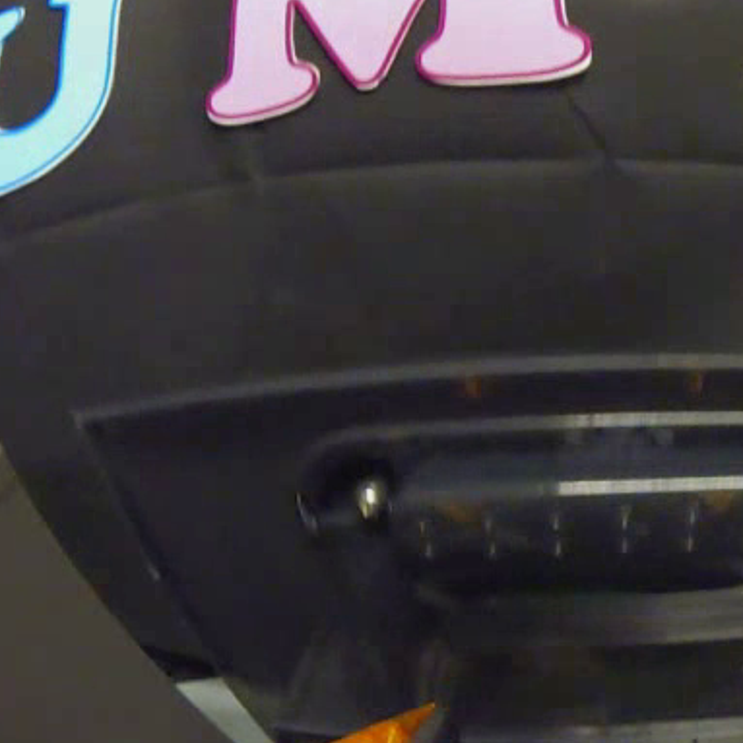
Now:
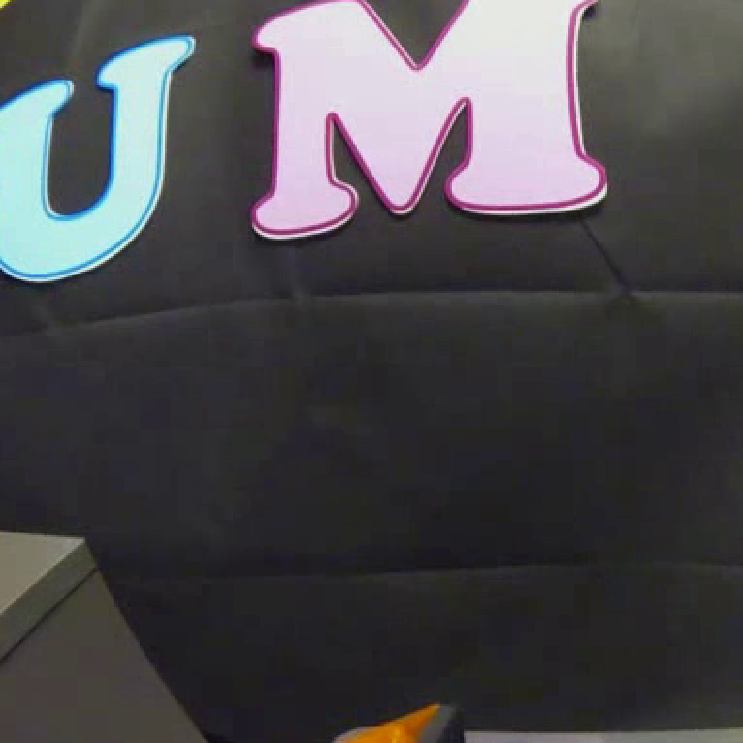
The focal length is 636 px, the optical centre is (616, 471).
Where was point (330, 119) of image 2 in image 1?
[291, 3]
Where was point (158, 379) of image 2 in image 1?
[110, 282]
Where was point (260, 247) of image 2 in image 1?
[215, 135]
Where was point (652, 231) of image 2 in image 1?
[640, 102]
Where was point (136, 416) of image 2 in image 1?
[89, 324]
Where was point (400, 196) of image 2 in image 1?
[366, 72]
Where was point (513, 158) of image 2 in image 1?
[490, 29]
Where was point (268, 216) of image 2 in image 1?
[223, 102]
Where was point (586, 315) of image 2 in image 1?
[567, 187]
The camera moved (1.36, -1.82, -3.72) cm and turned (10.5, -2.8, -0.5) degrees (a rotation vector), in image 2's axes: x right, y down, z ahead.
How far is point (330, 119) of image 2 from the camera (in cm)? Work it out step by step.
In image 1: (291, 3)
Lens distortion: too large to triangulate
Depth ≈ 47.8 cm
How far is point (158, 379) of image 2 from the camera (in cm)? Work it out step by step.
In image 1: (110, 282)
Lens distortion: too large to triangulate
Depth ≈ 55.5 cm
